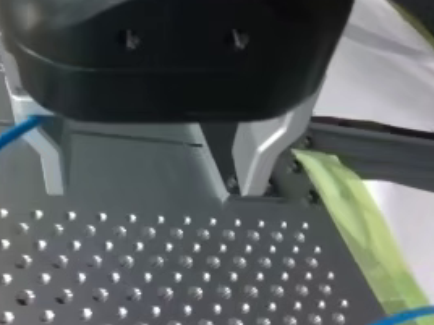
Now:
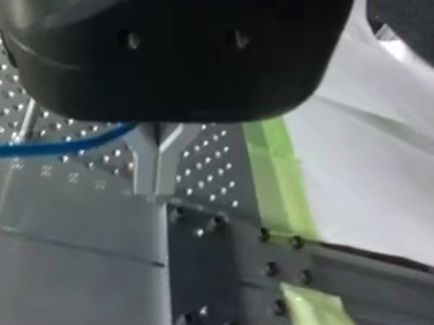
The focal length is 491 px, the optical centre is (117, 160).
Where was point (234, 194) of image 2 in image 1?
hidden
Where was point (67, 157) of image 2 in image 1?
hidden
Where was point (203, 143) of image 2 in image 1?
hidden
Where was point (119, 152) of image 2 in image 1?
hidden
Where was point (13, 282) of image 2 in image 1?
[92, 167]
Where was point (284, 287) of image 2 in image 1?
[294, 151]
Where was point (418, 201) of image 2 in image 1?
[372, 80]
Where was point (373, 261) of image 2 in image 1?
[350, 128]
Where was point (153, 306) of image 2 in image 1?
[203, 175]
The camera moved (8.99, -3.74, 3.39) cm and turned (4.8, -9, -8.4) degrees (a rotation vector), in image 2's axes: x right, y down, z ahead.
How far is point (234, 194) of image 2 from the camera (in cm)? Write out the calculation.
In image 1: hidden, so can't triangulate
Estimated depth ≈ 39.4 cm
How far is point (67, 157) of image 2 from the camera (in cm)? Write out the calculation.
In image 1: hidden, so can't triangulate
Estimated depth ≈ 35.7 cm
